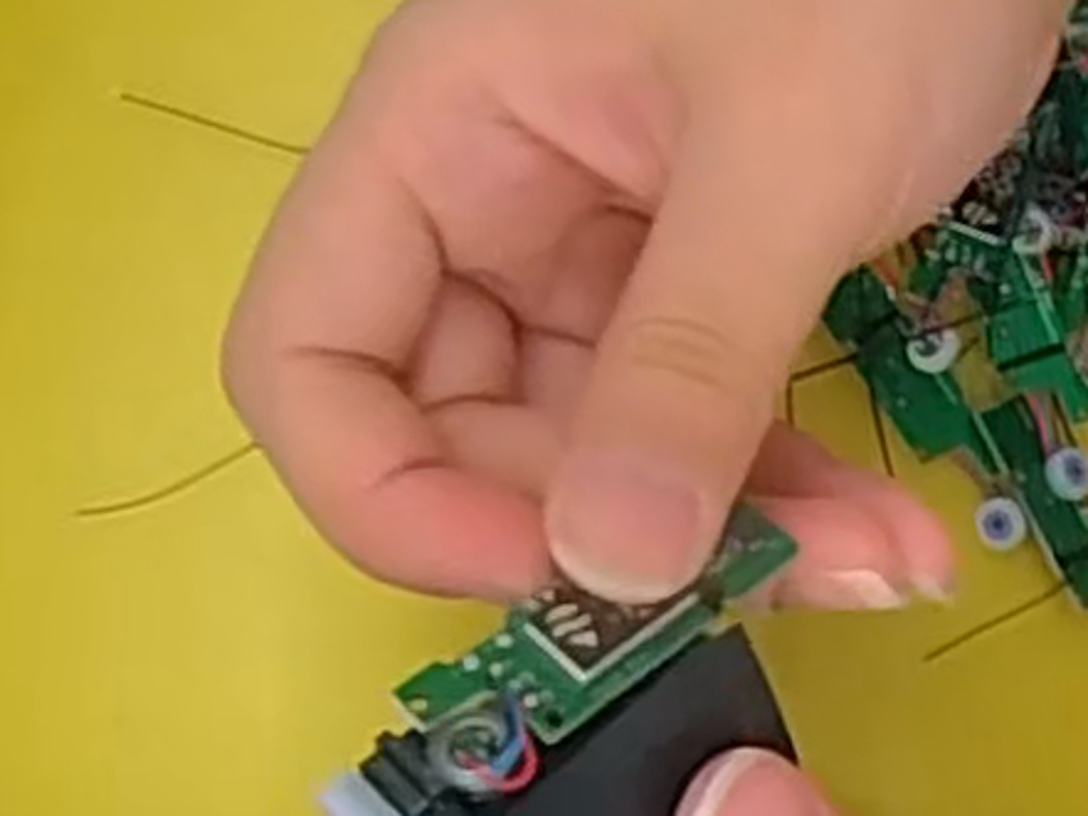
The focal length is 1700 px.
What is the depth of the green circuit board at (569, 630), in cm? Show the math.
Edge pixels: (424, 734), (762, 514)
Real size: about 3.8 cm
Size in the image = sqrt((762 - 424)^2 + (734 - 514)^2) = 403 px
Distance from the camera = focal length * real size / size in the image = 1700 * 3.8 / 403 = 16.0 cm
